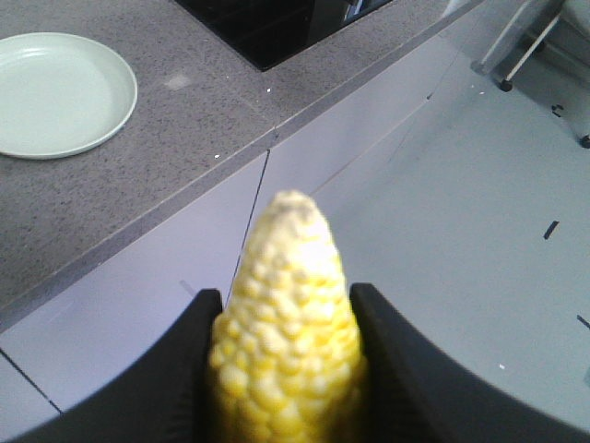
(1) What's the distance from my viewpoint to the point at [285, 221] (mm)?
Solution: 103 millimeters
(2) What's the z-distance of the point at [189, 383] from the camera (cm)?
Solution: 8.5 centimeters
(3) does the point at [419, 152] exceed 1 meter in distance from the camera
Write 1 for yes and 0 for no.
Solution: 1
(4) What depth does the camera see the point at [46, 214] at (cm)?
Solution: 46.8 centimeters
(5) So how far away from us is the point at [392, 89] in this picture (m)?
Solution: 0.921 meters
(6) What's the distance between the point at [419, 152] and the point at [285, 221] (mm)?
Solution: 1806 millimeters
